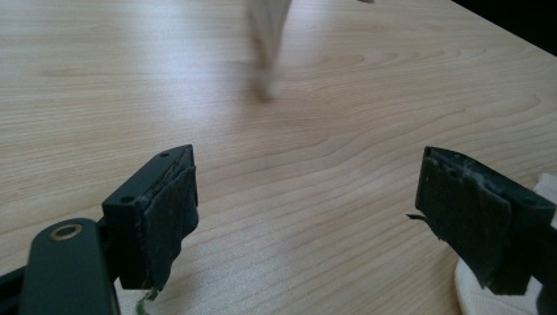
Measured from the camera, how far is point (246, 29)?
10.42 inches

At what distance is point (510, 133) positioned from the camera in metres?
0.24

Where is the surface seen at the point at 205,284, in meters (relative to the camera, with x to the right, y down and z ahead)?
(-0.028, 0.049, 0.109)

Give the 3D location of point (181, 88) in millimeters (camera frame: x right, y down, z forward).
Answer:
(-63, -45, 186)

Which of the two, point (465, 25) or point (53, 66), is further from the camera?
point (465, 25)

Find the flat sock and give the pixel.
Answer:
(488,297)

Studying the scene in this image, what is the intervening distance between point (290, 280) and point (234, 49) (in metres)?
0.19

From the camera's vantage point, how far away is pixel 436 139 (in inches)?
8.35

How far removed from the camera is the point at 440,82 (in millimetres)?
284

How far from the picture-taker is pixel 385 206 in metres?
0.16

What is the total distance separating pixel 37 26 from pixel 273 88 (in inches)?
6.62

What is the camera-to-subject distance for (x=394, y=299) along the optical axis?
0.12m

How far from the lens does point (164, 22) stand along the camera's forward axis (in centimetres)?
23.9

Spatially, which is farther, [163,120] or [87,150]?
[163,120]

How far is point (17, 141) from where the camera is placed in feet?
0.43

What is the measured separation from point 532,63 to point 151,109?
19.42 inches

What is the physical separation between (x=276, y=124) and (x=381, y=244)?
0.09 m

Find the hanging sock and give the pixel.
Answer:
(267, 40)
